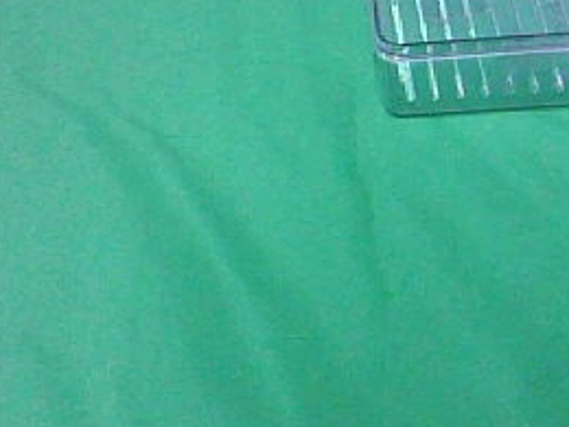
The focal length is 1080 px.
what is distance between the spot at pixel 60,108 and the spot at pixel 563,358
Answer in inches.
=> 9.1
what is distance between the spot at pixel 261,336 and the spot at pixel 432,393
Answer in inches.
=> 2.6
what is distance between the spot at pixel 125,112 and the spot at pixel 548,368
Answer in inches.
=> 8.0
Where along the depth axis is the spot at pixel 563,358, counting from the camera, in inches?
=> 15.5
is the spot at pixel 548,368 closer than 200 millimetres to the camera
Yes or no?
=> No.
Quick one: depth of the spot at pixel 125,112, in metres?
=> 0.466
